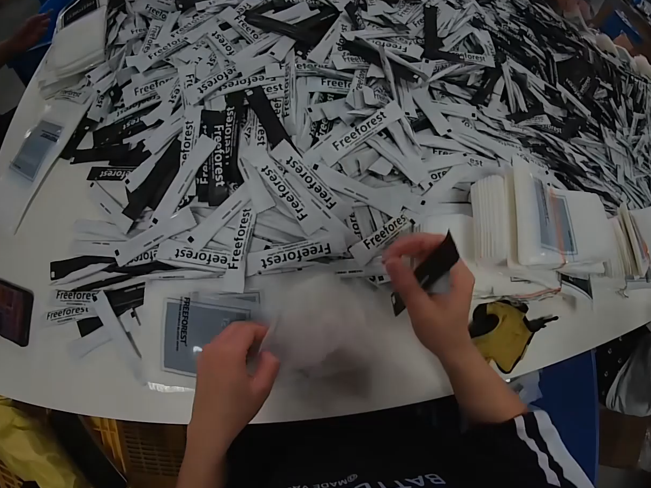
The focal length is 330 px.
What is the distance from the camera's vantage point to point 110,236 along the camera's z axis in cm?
35.4

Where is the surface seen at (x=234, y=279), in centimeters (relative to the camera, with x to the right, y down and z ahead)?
(-9.6, 3.6, 33.5)

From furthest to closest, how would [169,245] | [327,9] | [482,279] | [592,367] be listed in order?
[592,367] → [327,9] → [482,279] → [169,245]

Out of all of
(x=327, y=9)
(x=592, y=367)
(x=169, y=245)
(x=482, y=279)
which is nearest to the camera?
(x=169, y=245)

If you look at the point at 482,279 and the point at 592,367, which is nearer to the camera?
the point at 482,279

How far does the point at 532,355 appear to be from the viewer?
0.458 m

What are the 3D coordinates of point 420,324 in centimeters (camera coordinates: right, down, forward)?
(8.0, 6.9, 26.6)

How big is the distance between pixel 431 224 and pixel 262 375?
0.271 metres

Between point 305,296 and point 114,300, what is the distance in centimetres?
24.6

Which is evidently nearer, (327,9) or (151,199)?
(151,199)

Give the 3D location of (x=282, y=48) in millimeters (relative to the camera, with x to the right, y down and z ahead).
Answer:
(-68, -277, 405)

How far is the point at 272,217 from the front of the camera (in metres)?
0.382

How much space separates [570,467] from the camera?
19.1 centimetres

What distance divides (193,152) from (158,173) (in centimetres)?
5.6

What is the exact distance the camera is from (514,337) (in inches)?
15.98

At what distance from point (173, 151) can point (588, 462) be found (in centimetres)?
104.0

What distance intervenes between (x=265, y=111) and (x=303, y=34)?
0.140 metres

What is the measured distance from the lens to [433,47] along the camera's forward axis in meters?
0.449

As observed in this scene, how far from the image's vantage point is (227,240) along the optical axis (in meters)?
0.360

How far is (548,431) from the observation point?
0.841 feet

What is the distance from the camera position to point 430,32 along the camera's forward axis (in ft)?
1.476

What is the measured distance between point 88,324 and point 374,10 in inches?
24.33

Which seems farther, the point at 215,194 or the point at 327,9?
the point at 327,9
